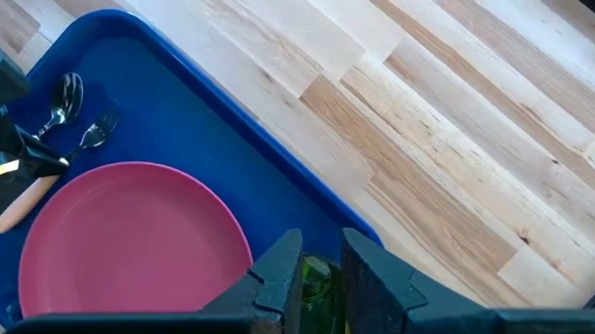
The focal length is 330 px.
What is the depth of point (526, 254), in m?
0.355
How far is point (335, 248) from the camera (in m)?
0.366
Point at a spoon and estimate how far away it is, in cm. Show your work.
Pixel: (67, 95)
Endpoints: (51, 104), (77, 113)
Size in pixels = sqrt((77 - 51)^2 + (113 - 104)^2) = 28 px
Physical size ≈ 3.2 cm
Distance = focal length * physical size / size in pixels = 330 * 3.2 / 28 = 37.7 cm
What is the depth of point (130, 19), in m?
0.363
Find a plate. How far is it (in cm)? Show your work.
Pixel: (137, 249)
Endpoints: (25, 240), (242, 234)
Size in pixels = sqrt((242 - 25)^2 + (240 - 234)^2) = 217 px
Physical size ≈ 23.3 cm
Distance = focal length * physical size / size in pixels = 330 * 23.3 / 217 = 35.4 cm
